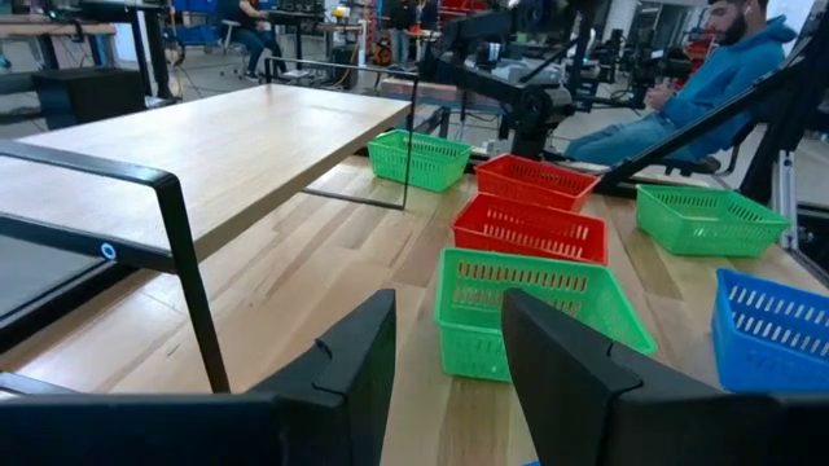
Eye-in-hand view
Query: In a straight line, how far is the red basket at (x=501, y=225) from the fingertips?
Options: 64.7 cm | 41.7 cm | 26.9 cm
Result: 41.7 cm
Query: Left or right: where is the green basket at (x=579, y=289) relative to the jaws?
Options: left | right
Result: right
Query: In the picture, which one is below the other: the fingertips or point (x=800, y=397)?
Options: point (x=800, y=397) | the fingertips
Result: point (x=800, y=397)
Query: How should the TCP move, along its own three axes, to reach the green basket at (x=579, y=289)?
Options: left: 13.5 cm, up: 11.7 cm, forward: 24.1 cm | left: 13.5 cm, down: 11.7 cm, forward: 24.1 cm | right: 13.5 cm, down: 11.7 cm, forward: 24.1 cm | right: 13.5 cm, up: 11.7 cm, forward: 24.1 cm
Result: right: 13.5 cm, down: 11.7 cm, forward: 24.1 cm
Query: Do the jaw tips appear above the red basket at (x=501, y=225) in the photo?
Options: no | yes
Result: no
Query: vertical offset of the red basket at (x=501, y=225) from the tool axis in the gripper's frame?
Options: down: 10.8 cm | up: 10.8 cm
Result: down: 10.8 cm
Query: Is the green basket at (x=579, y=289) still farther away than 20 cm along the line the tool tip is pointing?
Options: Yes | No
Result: Yes
